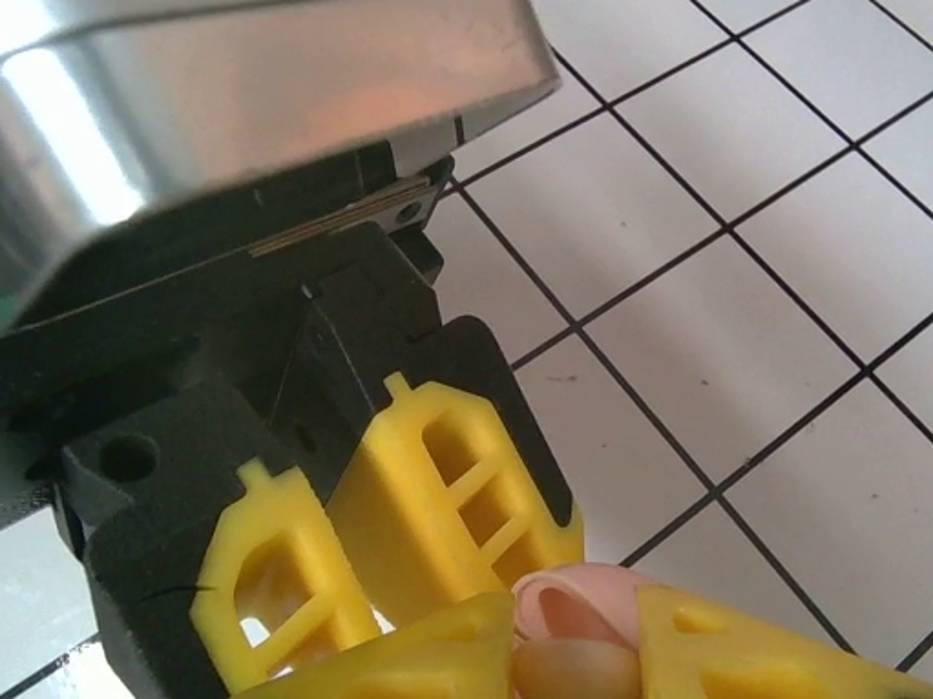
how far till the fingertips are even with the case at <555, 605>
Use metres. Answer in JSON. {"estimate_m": 0.009}
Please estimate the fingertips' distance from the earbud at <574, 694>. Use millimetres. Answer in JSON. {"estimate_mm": 10}
